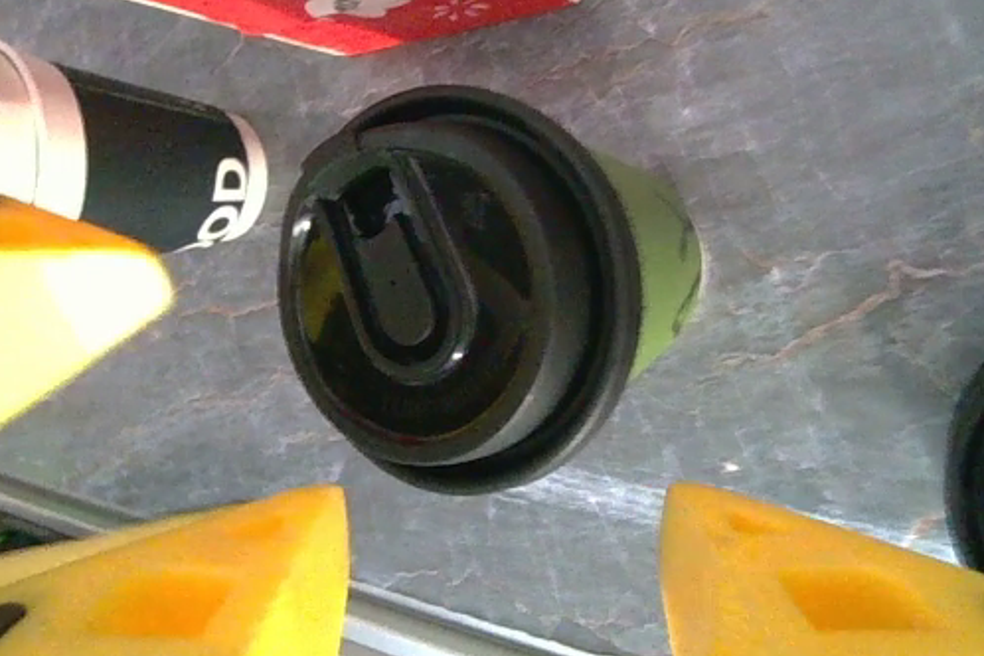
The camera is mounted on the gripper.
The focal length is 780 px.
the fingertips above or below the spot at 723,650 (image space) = above
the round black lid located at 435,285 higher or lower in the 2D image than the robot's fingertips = higher
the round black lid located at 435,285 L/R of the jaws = left
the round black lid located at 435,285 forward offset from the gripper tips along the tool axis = 6.6 cm
